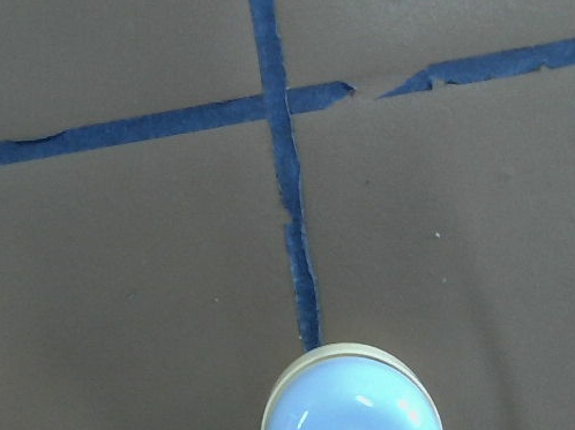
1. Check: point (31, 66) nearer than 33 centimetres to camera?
yep
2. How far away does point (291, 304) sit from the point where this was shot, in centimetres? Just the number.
20.4
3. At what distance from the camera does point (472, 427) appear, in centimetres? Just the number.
19.6
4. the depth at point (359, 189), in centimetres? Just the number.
20.6
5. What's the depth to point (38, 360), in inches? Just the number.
8.2
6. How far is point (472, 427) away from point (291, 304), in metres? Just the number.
0.080
